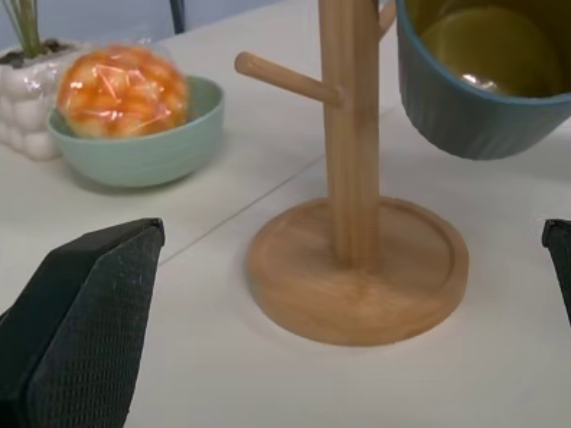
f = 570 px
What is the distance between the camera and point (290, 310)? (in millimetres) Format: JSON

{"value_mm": 308}

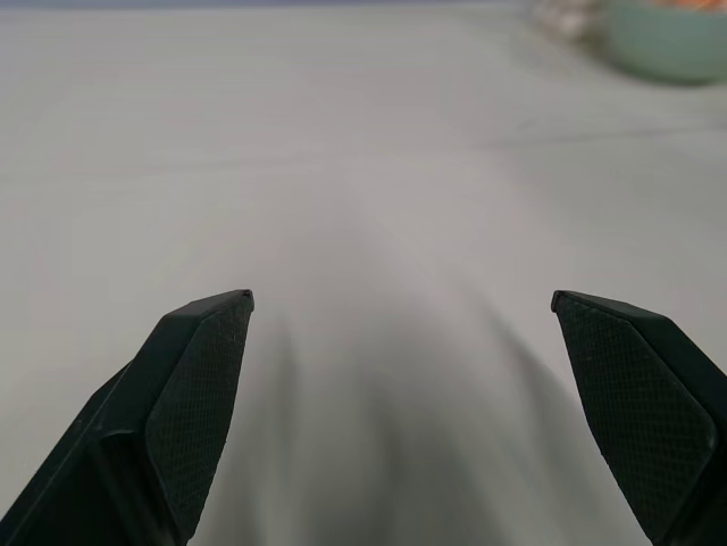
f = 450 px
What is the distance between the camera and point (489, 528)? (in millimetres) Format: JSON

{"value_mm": 118}

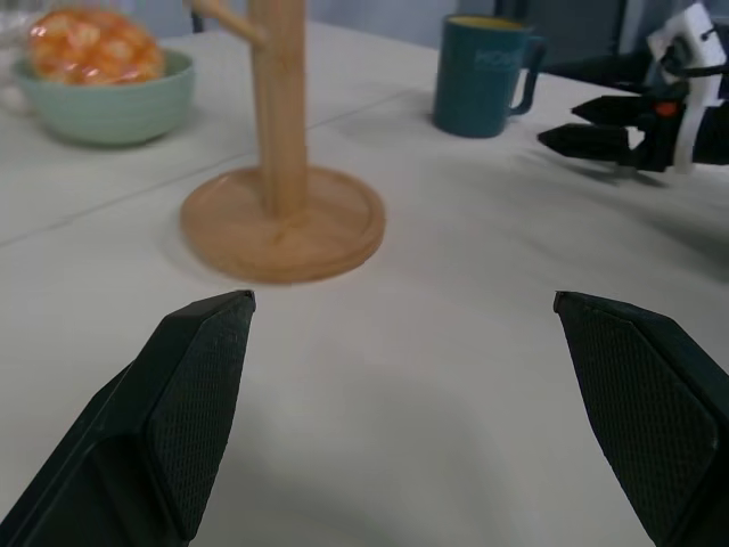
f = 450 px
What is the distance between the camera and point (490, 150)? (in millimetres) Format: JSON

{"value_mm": 433}

